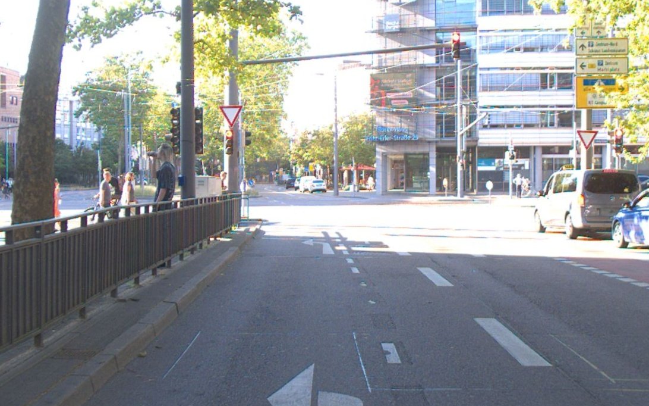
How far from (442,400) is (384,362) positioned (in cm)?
143

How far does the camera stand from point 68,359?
7410 mm

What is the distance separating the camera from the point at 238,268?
16659 millimetres

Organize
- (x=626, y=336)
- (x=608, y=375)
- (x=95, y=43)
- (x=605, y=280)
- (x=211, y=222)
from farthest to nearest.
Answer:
(x=95, y=43) > (x=211, y=222) > (x=605, y=280) > (x=626, y=336) > (x=608, y=375)

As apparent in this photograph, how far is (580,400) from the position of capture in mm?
6807

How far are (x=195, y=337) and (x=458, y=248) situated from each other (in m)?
13.0

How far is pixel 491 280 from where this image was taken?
48.7 ft

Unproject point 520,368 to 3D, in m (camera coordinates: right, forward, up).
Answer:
(1.64, 8.00, -1.31)

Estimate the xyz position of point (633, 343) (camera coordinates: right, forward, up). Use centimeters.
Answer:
(300, 926, -130)

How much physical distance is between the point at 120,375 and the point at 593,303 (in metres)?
6.79

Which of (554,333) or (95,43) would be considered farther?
(95,43)

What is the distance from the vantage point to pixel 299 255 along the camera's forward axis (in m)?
19.3

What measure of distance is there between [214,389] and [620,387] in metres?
3.04

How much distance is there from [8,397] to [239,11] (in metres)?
15.2

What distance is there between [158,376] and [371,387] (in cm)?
169

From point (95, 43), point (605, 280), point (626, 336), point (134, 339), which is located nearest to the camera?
point (134, 339)

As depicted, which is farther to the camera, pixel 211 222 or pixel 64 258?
pixel 211 222

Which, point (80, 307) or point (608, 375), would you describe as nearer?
point (608, 375)

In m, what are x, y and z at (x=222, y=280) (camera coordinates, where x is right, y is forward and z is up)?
(-1.52, 14.36, -1.10)

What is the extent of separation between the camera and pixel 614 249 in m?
21.8

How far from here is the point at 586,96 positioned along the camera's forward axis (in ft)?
120

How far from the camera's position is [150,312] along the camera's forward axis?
991cm

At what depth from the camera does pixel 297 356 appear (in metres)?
8.45
